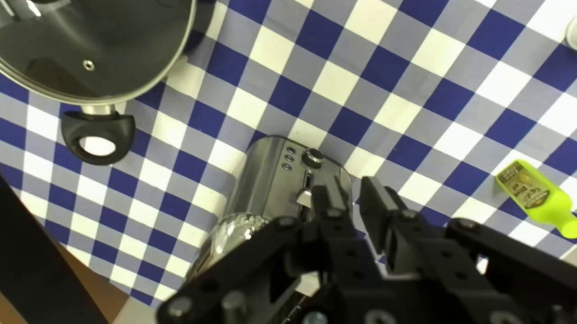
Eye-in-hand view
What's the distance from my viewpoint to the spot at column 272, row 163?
Somewhere near 367 millimeters.
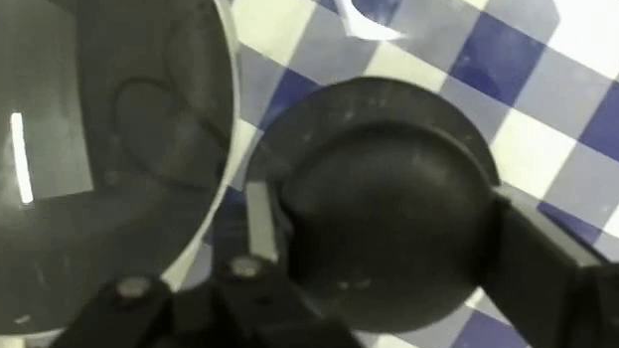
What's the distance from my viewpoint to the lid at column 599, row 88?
Somewhere near 434 millimeters.
